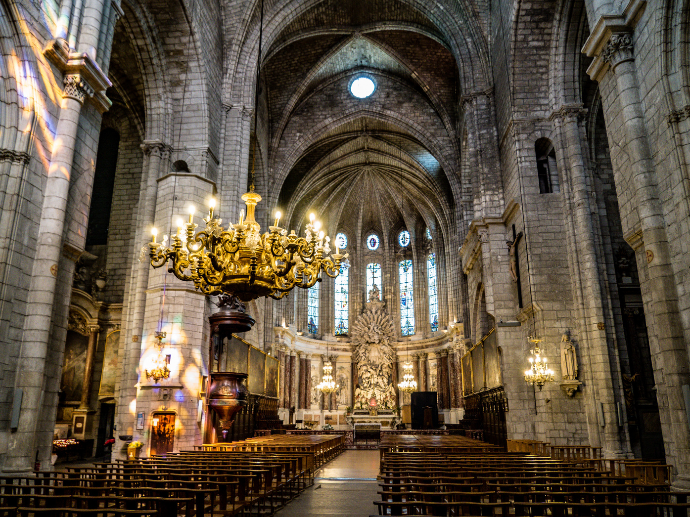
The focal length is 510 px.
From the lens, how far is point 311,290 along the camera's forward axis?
116 feet

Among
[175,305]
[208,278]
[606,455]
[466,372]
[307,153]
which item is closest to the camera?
[208,278]

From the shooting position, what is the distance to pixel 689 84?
7301 mm

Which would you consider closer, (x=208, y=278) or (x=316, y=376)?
(x=208, y=278)

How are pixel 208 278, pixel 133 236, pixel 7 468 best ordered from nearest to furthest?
pixel 7 468, pixel 208 278, pixel 133 236

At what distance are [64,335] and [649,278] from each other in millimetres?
9926

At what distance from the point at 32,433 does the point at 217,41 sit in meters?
15.2

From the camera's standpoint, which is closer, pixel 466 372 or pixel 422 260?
pixel 466 372

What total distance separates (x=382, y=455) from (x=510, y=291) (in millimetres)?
7557

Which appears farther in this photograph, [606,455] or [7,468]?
[606,455]

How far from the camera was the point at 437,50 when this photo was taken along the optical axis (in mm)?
25716

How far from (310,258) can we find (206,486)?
437cm

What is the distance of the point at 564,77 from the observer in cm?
1432

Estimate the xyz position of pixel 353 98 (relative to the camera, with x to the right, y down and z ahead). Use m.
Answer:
(0.50, -9.00, 28.72)

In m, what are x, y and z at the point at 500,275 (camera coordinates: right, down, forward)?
(5.17, 0.55, 16.97)

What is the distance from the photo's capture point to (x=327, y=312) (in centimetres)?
3532

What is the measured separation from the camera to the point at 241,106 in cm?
1854

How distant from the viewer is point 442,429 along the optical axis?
23557 millimetres

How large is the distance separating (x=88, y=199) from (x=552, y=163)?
1285 centimetres

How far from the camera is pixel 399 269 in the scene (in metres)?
36.4

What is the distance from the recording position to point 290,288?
9636 millimetres

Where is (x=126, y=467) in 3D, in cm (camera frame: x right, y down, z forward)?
(-319, 306, 743)

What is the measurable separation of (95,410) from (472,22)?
782 inches
